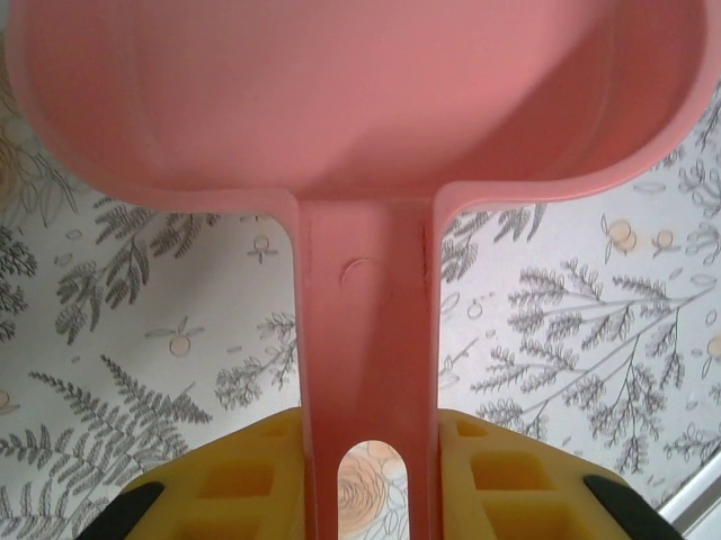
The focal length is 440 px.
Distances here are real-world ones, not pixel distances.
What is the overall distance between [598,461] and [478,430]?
0.488ft

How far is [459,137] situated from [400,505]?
15.5 cm

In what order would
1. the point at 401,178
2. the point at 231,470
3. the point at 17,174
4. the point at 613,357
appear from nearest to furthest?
the point at 231,470 → the point at 401,178 → the point at 17,174 → the point at 613,357

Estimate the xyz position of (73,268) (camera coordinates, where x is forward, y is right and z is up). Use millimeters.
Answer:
(168, -112, 1)

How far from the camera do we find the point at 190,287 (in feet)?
0.563

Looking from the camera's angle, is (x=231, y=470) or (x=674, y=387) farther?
(x=674, y=387)

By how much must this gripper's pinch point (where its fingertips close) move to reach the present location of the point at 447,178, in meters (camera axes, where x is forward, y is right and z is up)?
(0.015, 0.019, 0.057)

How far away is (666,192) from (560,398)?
0.318 ft

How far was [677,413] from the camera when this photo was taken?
0.629 feet

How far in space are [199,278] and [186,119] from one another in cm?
7.8

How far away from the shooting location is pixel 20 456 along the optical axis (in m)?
0.174

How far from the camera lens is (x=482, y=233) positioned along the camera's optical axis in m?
0.177

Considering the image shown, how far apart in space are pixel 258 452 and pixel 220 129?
77mm

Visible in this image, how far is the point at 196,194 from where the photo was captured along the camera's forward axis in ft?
0.238

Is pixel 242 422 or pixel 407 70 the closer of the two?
pixel 407 70

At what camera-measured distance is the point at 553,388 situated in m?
0.186

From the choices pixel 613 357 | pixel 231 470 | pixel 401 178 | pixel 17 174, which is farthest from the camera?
pixel 613 357

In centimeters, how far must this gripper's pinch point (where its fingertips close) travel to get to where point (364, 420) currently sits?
1.9

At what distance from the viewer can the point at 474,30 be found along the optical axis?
10.8cm

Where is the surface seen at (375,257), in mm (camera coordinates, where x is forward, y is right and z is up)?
(74, 2, 2)

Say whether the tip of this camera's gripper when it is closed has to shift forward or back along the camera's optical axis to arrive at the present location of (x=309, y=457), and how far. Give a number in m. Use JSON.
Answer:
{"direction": "back", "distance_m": 0.020}

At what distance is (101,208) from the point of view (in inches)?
6.55

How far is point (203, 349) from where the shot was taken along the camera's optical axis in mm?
174

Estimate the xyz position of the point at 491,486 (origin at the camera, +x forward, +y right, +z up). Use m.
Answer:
(0.069, 0.020, -0.034)

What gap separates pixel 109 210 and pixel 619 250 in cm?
20.5

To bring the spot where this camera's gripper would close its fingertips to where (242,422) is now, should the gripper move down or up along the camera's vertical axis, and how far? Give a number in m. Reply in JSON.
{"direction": "down", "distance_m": 0.028}

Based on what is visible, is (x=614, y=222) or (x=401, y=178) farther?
(x=614, y=222)
